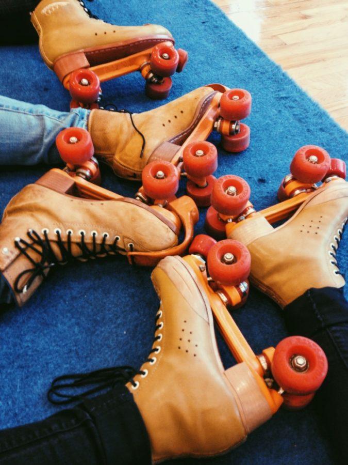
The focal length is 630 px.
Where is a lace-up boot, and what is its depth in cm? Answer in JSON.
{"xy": [147, 132], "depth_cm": 91.7}
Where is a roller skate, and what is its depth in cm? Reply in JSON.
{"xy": [173, 141], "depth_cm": 93.6}
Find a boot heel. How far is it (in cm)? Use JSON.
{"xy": [248, 397], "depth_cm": 69.7}
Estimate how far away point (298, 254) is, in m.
0.79
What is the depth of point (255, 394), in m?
0.70
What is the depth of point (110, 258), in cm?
88.6
